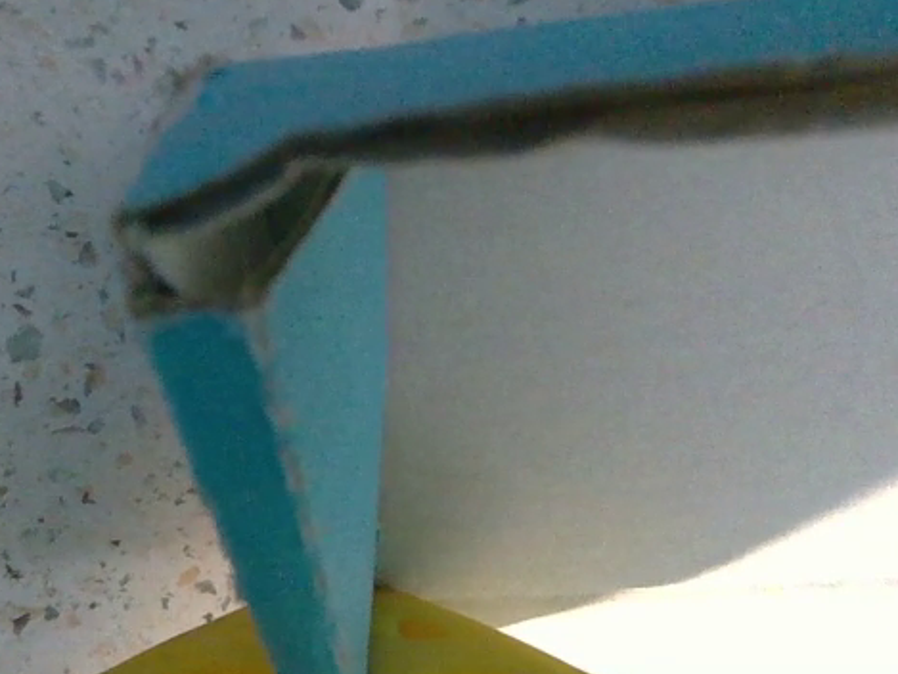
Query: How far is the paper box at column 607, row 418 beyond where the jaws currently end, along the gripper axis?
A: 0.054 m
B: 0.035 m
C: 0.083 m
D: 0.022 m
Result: D: 0.022 m
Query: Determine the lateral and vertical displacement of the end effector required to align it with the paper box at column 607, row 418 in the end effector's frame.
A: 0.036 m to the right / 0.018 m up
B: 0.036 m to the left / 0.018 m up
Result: A: 0.036 m to the right / 0.018 m up
